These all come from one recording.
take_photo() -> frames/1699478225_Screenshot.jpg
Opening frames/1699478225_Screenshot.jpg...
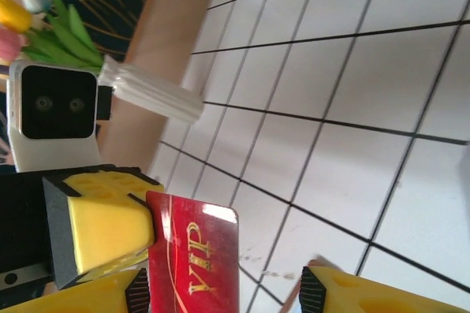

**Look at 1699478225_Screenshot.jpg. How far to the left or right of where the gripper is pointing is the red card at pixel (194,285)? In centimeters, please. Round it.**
Left by 1 cm

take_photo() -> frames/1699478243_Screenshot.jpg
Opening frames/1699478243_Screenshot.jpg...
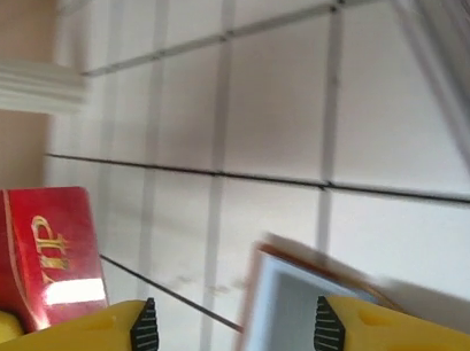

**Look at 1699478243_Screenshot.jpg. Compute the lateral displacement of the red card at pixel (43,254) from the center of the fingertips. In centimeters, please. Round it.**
Left by 6 cm

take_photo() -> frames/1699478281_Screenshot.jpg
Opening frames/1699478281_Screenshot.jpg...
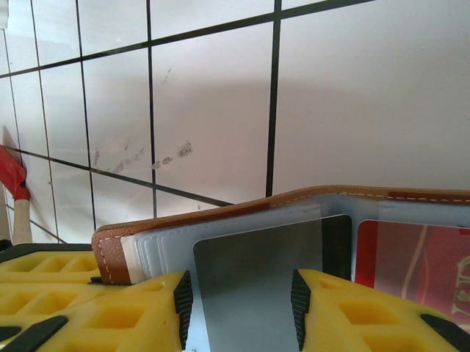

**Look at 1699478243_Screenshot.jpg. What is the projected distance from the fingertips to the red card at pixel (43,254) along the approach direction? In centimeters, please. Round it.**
4 cm

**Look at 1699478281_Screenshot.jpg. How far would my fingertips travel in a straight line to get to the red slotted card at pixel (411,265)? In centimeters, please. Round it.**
6 cm

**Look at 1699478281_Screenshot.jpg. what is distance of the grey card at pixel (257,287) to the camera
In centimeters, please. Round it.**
10 cm

